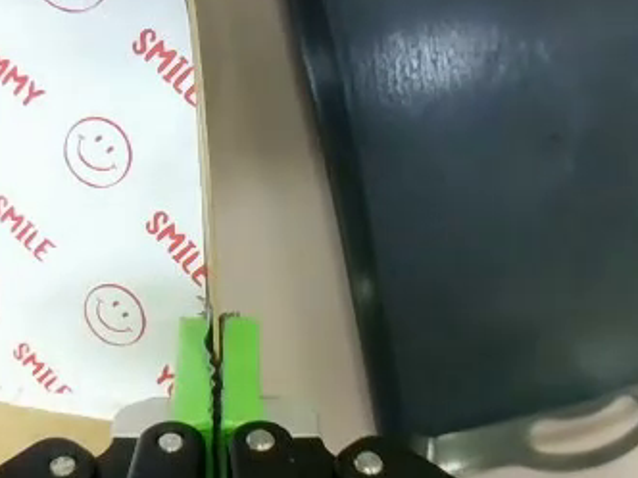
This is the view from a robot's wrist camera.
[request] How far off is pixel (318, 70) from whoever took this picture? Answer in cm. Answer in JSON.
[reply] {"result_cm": 36.8}
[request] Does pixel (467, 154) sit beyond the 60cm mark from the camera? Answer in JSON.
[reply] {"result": false}
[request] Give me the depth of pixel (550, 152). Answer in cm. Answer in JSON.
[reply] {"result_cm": 40.2}
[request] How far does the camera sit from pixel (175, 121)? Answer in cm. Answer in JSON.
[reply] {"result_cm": 13.1}
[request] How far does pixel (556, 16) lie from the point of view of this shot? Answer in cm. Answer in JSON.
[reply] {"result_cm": 37.9}
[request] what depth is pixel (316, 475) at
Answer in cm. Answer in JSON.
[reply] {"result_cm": 10.6}
